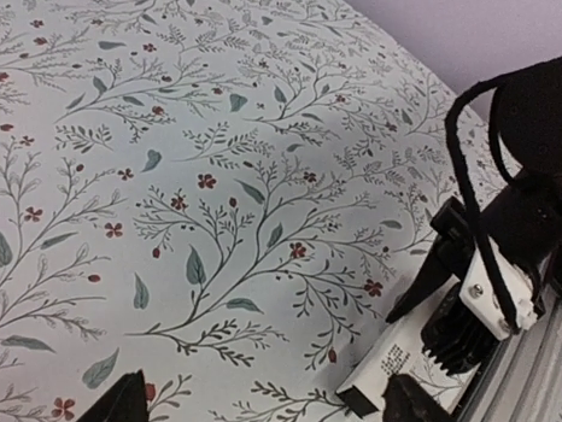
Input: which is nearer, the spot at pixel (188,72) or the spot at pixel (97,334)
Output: the spot at pixel (97,334)
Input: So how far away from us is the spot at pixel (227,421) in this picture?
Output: 23.5 cm
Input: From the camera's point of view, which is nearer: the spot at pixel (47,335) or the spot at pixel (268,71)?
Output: the spot at pixel (47,335)
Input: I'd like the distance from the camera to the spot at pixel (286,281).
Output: 31.5 cm
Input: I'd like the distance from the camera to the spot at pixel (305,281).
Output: 32.1 cm
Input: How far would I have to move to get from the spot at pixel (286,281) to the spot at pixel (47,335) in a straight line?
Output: 17.8 cm
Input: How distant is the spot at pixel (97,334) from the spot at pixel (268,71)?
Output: 36.5 cm
